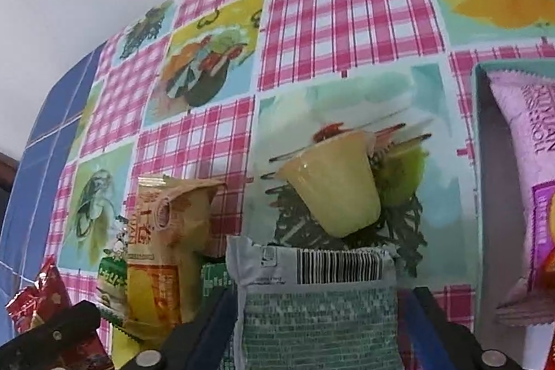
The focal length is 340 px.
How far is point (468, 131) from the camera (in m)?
0.148
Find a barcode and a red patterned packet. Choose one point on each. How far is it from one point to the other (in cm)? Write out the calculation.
Barcode: pixel (315, 265), depth ~ 11.9 cm
Red patterned packet: pixel (35, 305), depth ~ 13.2 cm
Difference across the image ~ 15.9 cm
Depth difference = 13.2 - 11.9 = 1.3 cm
Distance = sqrt(difference across the image**2 + depth difference**2) = sqrt(15.9**2 + 1.3**2) = 16.0 cm
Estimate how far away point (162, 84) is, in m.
0.262
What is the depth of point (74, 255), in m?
0.253
